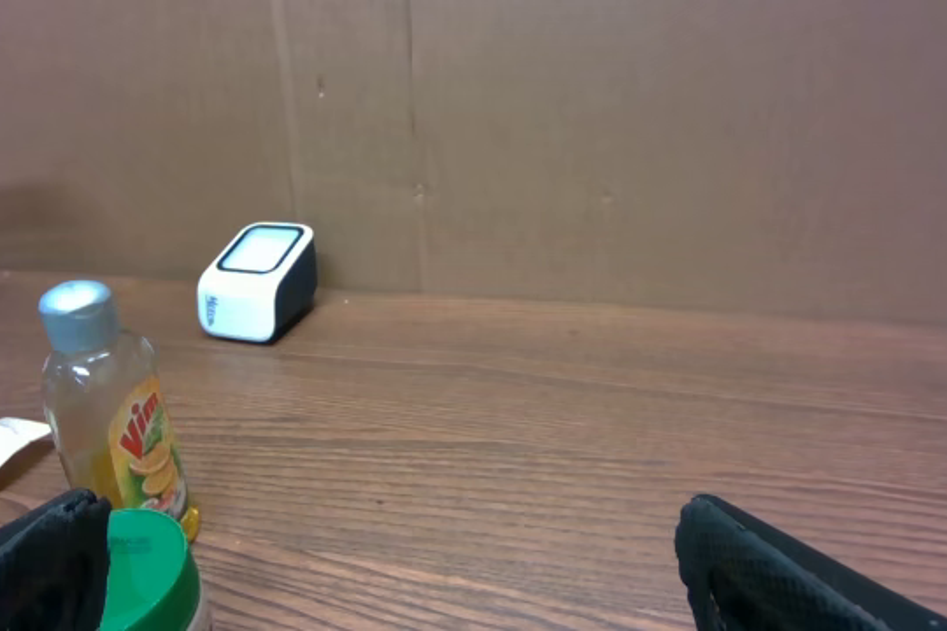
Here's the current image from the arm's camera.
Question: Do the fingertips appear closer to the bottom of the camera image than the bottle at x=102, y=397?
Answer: yes

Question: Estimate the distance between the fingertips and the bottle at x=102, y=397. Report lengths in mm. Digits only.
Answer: 230

